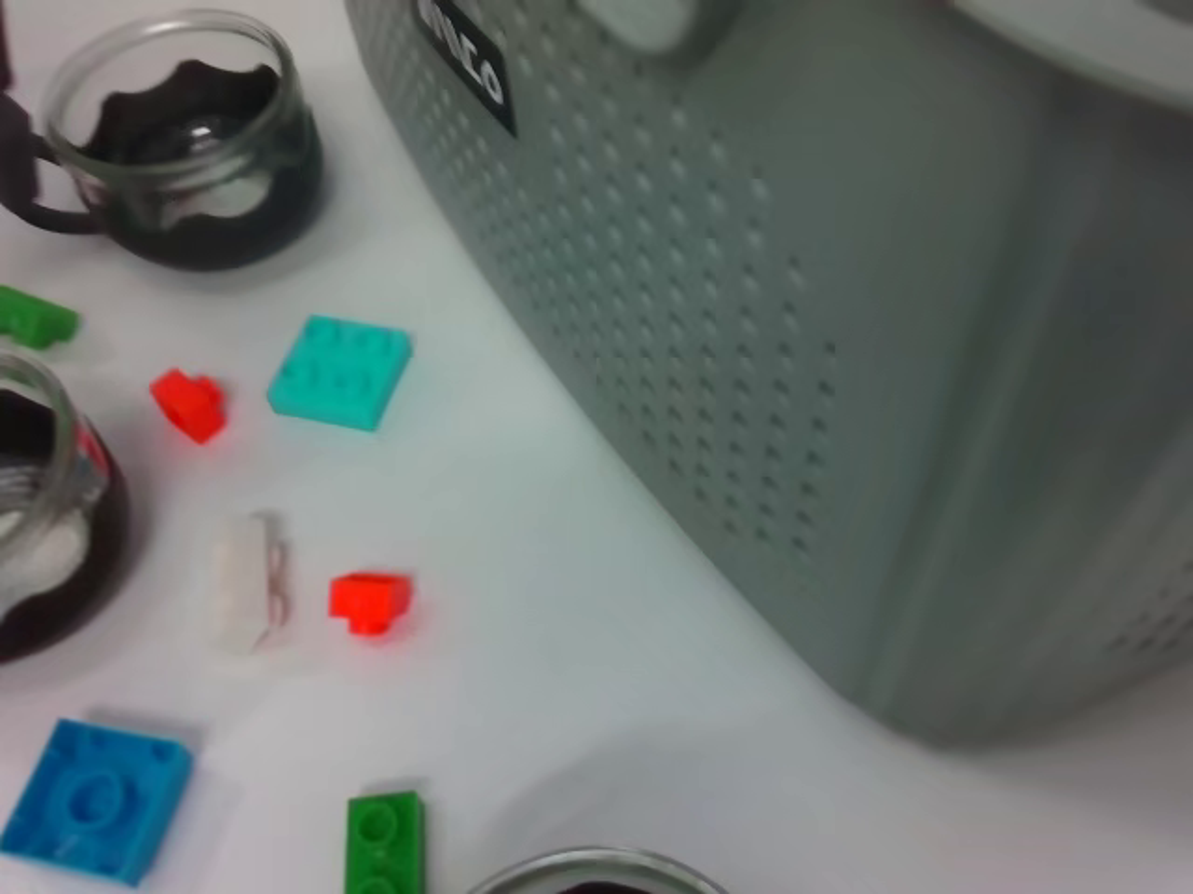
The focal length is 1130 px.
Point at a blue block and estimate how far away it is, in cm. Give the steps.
Pixel: (94, 814)
Opposite edges: (28, 782), (171, 818)
Size in pixels = sqrt((171 - 28)^2 + (818 - 782)^2) = 147 px
Physical size ≈ 3.4 cm
Distance = focal length * physical size / size in pixels = 1130 * 3.4 / 147 = 26.1 cm
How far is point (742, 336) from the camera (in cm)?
19.7
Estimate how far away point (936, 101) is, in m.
0.124
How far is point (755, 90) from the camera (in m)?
0.151
